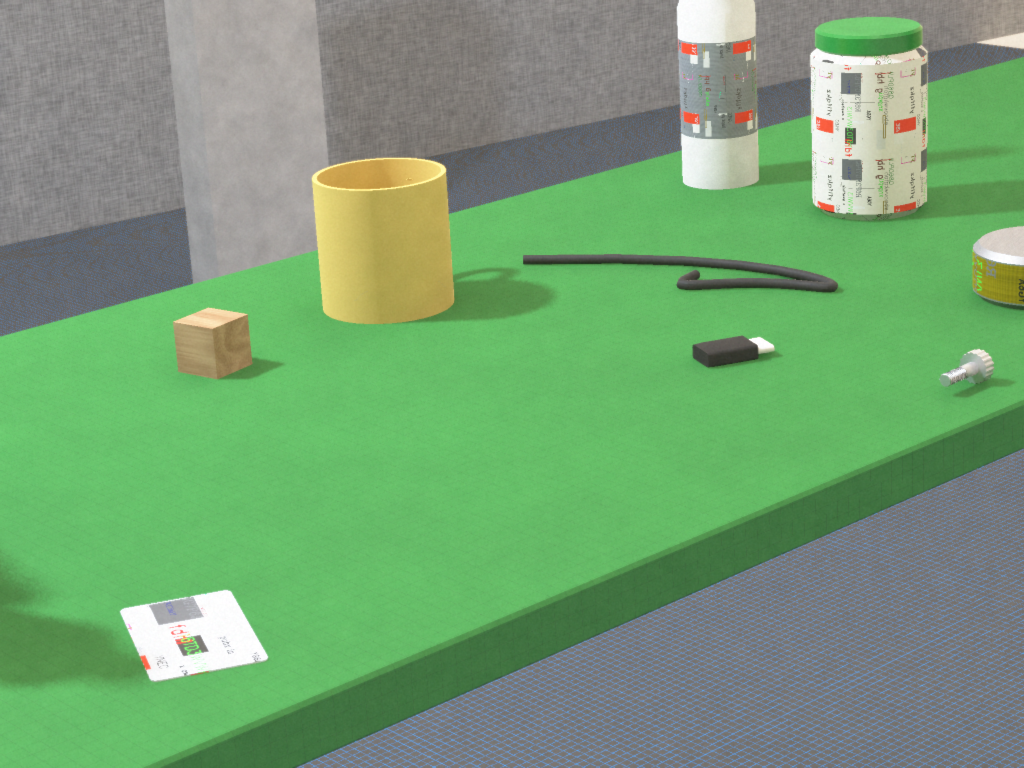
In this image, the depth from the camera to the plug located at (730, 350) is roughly 1.44 m.
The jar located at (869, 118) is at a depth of 1.71 m.
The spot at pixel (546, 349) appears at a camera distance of 1.49 m.
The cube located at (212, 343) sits 1.46 m from the camera.
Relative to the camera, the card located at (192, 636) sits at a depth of 1.11 m.
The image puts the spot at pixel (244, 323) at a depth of 1.48 m.
